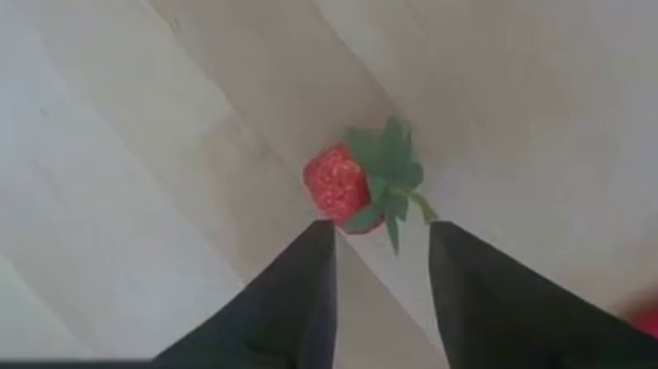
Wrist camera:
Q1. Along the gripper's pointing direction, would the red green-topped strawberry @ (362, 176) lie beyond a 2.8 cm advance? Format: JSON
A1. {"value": true}

